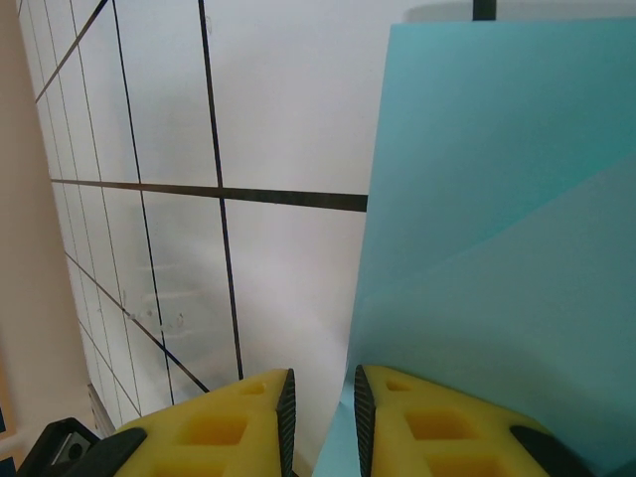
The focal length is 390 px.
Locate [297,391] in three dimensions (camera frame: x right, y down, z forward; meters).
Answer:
(-0.007, 0.049, 0.128)

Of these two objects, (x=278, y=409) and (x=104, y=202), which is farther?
(x=104, y=202)

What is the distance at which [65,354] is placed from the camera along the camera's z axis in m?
0.59

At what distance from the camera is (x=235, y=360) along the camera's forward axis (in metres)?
0.16

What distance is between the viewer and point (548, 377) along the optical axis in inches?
2.48

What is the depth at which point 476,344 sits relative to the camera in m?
0.07

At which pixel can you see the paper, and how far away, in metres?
[497,199], 0.065 metres

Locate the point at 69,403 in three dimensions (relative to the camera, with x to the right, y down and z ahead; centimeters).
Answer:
(-39.0, 25.3, 60.9)

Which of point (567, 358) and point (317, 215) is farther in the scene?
point (317, 215)

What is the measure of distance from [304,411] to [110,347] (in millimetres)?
341

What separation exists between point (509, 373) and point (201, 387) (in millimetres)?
171

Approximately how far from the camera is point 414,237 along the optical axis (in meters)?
0.08

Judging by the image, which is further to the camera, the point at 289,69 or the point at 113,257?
the point at 113,257

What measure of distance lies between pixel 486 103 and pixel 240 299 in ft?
0.36

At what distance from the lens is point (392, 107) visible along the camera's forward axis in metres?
0.08

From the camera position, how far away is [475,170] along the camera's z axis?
0.218 feet

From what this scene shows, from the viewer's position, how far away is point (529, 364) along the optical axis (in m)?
0.07

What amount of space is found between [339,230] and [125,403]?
1.271ft
